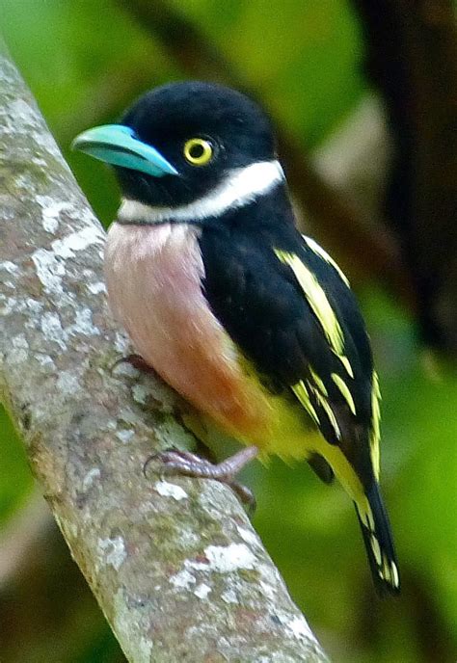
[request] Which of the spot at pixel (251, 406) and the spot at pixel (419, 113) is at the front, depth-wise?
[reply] Going with the spot at pixel (251, 406).
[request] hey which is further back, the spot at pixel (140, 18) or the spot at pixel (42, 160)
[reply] The spot at pixel (140, 18), I'd say.
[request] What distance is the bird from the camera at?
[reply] Its depth is about 14.6in.
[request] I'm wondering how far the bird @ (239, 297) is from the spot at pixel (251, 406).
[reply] 1.1in or so.
